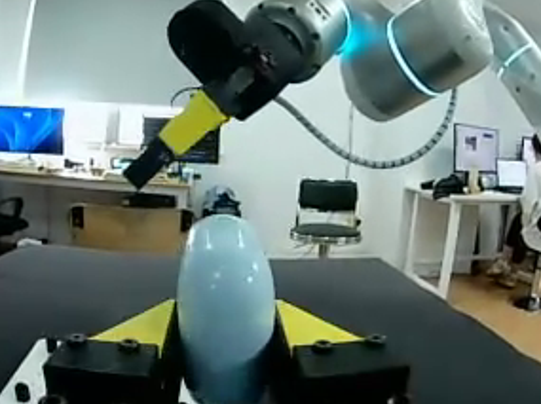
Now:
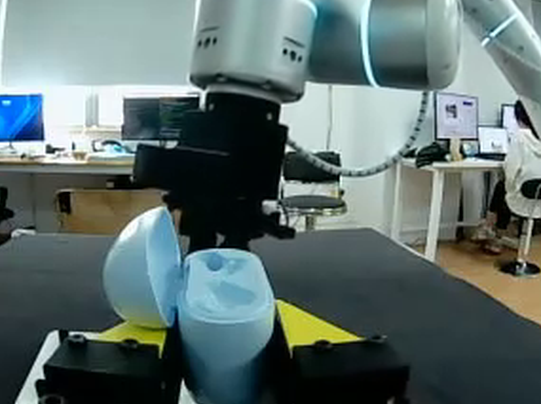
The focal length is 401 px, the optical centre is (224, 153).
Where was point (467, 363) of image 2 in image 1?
[463, 396]
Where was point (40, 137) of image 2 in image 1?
[59, 151]
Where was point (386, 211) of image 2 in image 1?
[401, 243]
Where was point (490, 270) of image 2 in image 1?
[503, 304]
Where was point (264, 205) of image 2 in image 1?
moved
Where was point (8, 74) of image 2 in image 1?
[31, 88]
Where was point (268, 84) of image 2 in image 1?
moved
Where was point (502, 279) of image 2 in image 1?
[514, 314]
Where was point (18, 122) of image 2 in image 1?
[38, 134]
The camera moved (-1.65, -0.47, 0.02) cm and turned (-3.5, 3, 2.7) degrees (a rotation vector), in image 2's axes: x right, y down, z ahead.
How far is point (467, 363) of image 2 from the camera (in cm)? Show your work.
Match in image 1: (463, 396)
Lens distortion: too large to triangulate
Depth by eye ≈ 26.8 cm
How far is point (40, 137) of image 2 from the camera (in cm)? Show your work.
Match in image 1: (59, 151)
Lens distortion: too large to triangulate
Depth by eye ≈ 265.9 cm
